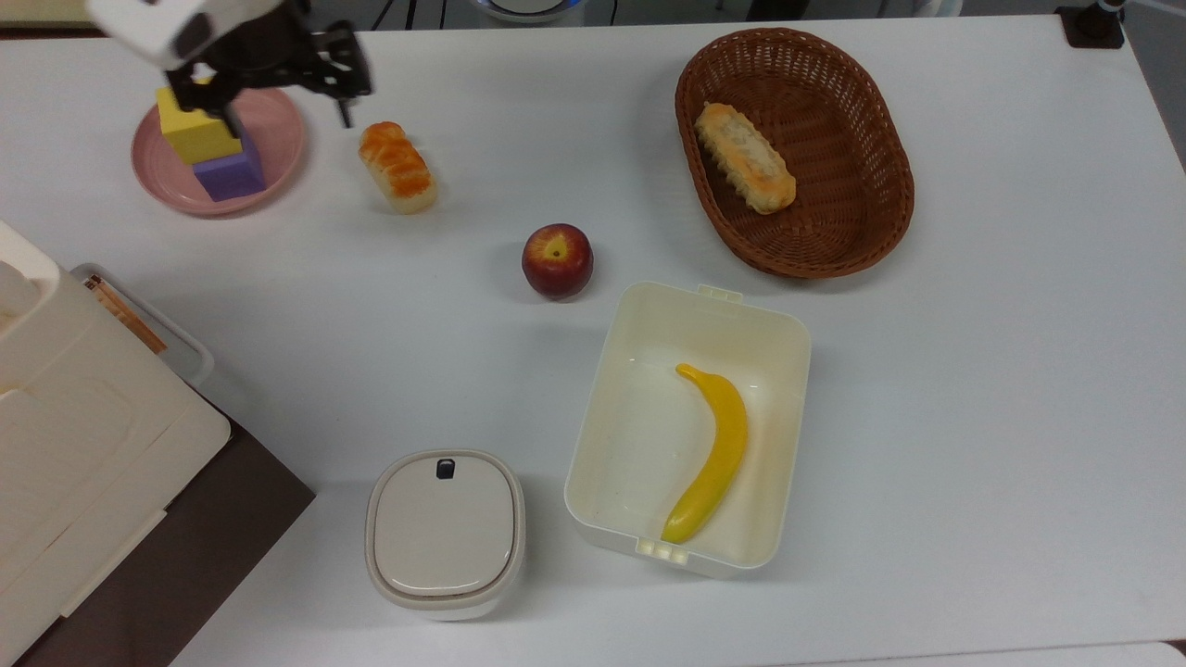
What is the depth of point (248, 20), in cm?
55.3
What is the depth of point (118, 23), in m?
0.502
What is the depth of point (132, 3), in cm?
50.2
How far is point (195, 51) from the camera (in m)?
0.611
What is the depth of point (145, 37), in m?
0.500
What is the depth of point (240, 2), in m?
0.523
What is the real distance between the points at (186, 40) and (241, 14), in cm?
4.0
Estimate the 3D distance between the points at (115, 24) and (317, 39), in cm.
15.1
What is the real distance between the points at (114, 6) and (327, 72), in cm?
17.5
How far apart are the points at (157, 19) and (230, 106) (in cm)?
18.4
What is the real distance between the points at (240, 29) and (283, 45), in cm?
3.6
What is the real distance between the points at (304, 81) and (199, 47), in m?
0.075
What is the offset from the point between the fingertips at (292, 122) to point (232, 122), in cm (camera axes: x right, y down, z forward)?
-3.9, 0.8, -3.0
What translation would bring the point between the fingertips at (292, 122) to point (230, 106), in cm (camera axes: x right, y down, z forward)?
-4.0, -0.5, -3.0
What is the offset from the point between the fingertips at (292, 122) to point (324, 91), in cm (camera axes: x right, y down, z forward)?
4.4, -1.3, -4.9
